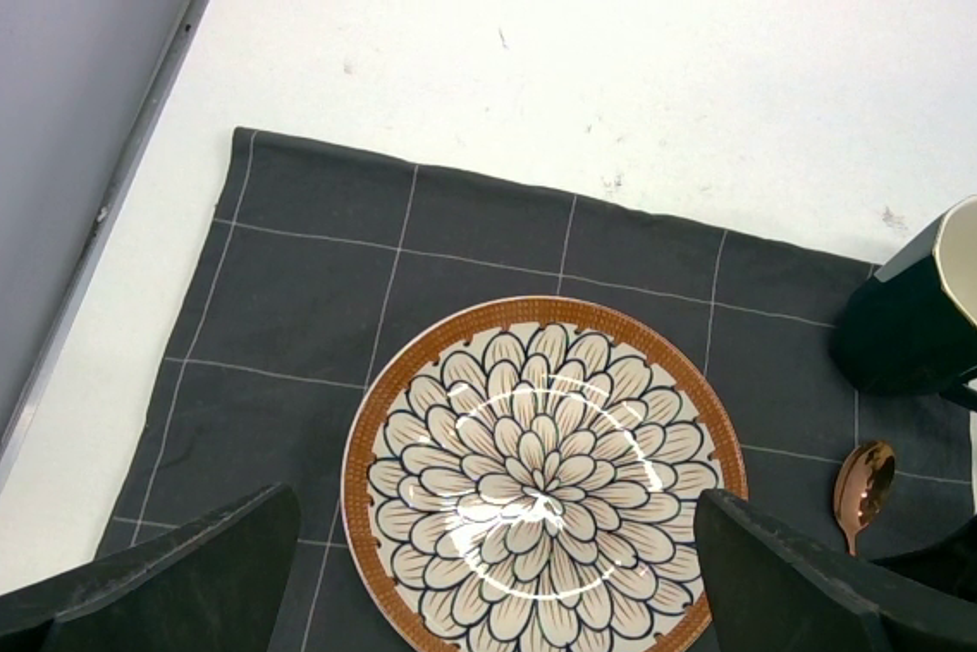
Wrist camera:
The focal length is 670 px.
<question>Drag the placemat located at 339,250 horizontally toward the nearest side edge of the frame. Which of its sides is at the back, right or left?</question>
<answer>Right</answer>
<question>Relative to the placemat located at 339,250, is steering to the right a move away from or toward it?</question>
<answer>Away from</answer>
